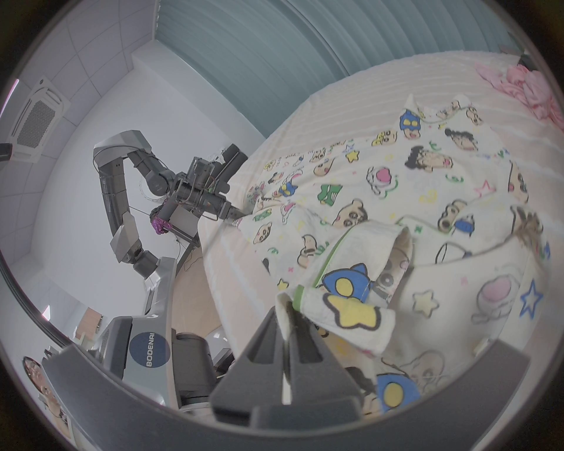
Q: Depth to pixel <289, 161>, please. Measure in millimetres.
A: 413 millimetres.
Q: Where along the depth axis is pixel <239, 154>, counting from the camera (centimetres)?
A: 213.2 centimetres.
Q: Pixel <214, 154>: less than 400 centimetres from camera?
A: Yes.
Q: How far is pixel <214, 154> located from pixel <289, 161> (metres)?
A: 2.142 metres.
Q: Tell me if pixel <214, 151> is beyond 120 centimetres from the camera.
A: Yes.
